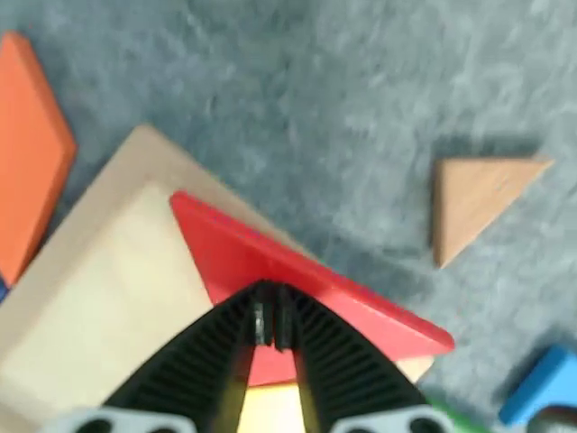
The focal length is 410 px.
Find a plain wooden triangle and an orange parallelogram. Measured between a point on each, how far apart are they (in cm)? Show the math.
Plain wooden triangle: at (473, 195), depth ≈ 12.3 cm
Orange parallelogram: at (27, 144), depth ≈ 11.6 cm
Difference across the image ≈ 13.0 cm
Depth difference = 12.3 − 11.6 = 0.7 cm
Total distance = √(difference across the image² + depth difference²) = √(13.0² + 0.7²) = 13.0 cm
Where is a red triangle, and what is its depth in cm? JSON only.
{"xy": [243, 249], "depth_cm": 12.0}
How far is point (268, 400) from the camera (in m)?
0.14
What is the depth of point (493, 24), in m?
0.12
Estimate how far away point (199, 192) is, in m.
0.12
